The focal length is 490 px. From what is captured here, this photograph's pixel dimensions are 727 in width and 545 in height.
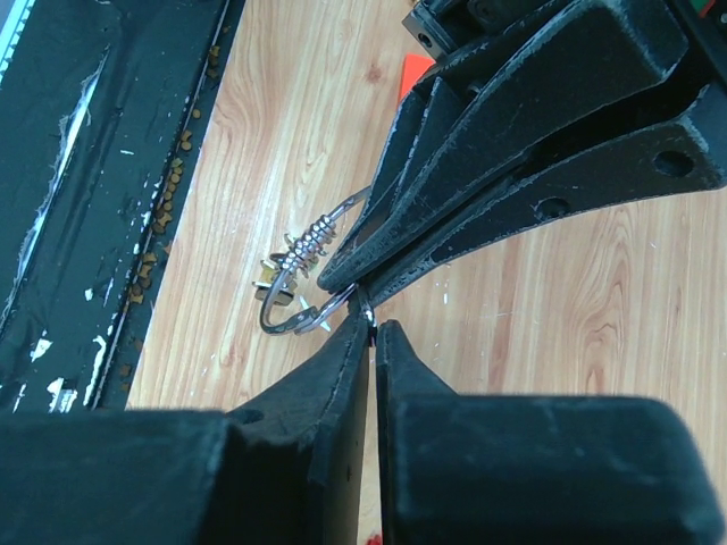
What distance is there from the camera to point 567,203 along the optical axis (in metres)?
0.124

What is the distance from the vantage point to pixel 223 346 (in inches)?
13.96

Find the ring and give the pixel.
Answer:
(287, 315)

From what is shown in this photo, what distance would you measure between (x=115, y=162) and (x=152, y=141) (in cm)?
3.0

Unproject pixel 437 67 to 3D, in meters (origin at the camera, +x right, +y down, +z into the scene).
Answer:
(0.024, -0.067, 0.157)

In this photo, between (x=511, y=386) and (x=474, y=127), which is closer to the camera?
(x=474, y=127)

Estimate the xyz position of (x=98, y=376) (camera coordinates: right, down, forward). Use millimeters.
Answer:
(-178, 70, 338)

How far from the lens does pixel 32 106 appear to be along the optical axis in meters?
0.351

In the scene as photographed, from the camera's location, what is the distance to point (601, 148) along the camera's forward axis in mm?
106

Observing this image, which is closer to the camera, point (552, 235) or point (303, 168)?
point (303, 168)

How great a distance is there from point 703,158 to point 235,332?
31.6 centimetres

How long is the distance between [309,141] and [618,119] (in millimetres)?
314

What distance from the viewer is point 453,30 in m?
0.157

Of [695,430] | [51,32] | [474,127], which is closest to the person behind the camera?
[474,127]

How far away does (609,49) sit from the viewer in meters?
0.087

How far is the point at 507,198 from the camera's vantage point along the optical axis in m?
0.128

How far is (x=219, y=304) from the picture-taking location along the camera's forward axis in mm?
359

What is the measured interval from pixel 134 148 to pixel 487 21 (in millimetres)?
310
